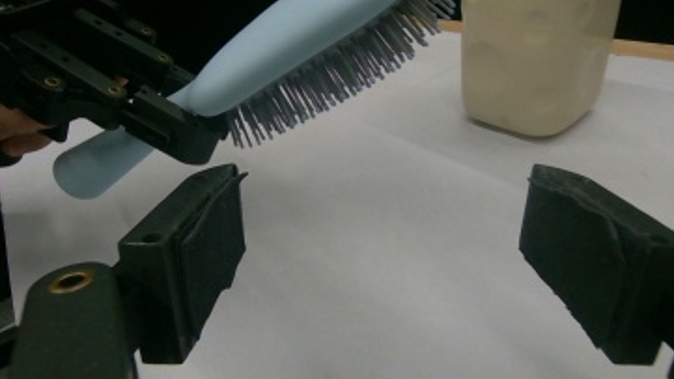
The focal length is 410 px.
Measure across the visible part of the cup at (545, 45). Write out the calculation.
Real size ≈ 9.3 cm
Edges: (462, 45), (609, 45)
Size in the image = 609 - 462 = 147 px
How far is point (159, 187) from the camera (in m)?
0.31
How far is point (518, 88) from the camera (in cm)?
26.5
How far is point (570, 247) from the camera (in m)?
0.08
